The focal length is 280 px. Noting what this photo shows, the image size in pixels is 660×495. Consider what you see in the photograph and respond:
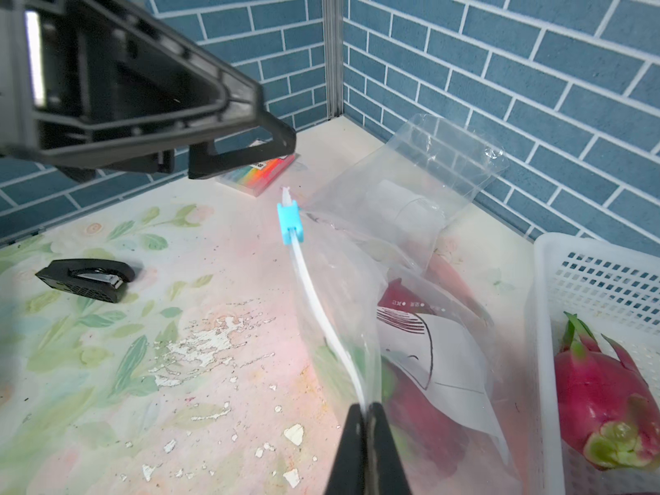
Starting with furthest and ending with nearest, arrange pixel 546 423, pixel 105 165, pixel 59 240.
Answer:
pixel 59 240 → pixel 546 423 → pixel 105 165

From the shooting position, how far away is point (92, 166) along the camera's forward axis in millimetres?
131

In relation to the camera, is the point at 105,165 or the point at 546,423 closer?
the point at 105,165

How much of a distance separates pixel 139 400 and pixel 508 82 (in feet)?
2.065

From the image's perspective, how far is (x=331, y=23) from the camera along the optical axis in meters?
0.626

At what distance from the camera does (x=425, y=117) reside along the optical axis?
0.559 m

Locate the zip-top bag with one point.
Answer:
[345,309]

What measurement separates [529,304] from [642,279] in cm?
12.7

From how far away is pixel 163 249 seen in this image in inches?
18.23

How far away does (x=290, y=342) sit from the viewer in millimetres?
364

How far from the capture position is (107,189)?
57.5 cm

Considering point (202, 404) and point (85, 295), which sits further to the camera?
point (85, 295)

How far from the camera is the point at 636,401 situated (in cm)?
21.0

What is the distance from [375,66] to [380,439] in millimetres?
681

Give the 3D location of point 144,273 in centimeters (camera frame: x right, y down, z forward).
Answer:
(-26.5, 3.6, 43.6)

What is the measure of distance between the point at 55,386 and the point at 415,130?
2.200ft

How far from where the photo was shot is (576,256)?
318mm

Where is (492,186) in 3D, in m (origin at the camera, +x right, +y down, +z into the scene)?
(0.311, -0.108, 0.501)
